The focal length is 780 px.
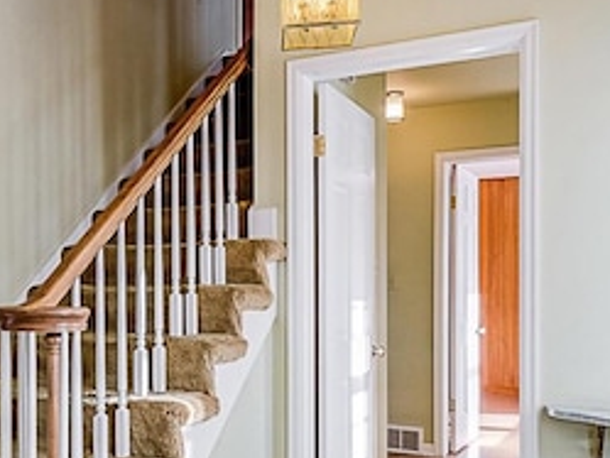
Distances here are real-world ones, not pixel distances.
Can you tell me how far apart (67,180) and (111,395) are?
1404mm

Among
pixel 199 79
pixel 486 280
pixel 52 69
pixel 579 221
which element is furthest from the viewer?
pixel 486 280

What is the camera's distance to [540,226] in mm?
3027

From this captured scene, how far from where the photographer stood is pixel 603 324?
9.65 ft

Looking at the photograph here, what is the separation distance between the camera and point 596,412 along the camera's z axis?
2.86 metres

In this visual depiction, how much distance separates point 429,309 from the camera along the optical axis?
5.92 metres

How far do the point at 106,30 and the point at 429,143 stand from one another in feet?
8.89

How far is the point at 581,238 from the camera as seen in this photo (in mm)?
2988

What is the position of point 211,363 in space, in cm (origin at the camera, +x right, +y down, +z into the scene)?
(-35, 50, 285)

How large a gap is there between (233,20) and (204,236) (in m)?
2.65

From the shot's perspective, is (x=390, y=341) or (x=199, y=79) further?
(x=390, y=341)

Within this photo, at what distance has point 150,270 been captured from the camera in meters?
3.58

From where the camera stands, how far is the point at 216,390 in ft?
9.44

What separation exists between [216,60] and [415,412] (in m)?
2.89

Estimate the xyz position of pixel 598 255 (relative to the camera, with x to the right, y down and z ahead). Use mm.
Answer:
(988, 112, 2963)

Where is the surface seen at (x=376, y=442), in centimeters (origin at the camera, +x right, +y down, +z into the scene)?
(37, 119, 434)

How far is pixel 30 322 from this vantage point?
6.29 feet

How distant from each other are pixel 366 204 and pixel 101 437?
2.12 metres

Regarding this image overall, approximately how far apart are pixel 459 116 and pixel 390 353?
1765mm

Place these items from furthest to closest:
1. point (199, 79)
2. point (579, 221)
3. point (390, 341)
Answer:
point (390, 341), point (199, 79), point (579, 221)

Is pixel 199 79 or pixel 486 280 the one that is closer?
pixel 199 79

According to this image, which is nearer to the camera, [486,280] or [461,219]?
[461,219]

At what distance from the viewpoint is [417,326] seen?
233 inches
